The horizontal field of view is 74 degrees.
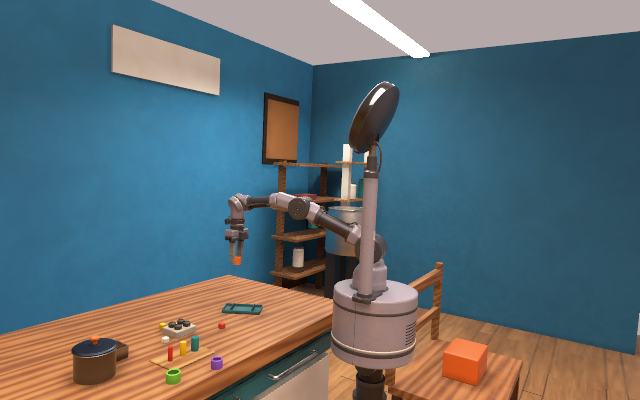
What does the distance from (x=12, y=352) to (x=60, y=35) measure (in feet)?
7.552

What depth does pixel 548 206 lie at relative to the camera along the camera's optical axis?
13.610ft

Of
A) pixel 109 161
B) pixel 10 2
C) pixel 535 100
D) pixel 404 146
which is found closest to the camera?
pixel 10 2

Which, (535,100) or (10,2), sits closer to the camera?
(10,2)

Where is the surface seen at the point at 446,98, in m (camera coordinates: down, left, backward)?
(-1.097, -1.367, -4.630)

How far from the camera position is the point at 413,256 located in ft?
16.097

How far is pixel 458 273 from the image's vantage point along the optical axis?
15.222 feet

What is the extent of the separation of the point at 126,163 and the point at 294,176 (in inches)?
90.53

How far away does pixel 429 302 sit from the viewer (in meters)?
4.827

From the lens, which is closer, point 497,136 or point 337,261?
point 337,261

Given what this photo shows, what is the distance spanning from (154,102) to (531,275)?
3.883 meters

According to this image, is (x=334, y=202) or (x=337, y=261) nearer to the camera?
(x=337, y=261)

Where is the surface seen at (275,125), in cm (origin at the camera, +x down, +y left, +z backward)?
(-85.5, 51.1, -491.9)

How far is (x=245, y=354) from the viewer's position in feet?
5.215

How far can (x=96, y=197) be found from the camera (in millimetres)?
3250

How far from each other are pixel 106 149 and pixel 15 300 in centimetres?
120.6

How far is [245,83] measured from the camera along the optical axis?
450.8 cm

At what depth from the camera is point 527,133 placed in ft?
13.845

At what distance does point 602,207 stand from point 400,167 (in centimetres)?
199.7

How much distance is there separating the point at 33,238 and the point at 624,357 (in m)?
4.840

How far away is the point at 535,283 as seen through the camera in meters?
4.238

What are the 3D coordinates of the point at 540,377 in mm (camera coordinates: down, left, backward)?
(1379, -1714, -3331)

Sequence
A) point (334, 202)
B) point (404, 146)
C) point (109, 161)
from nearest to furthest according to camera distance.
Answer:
point (109, 161), point (404, 146), point (334, 202)
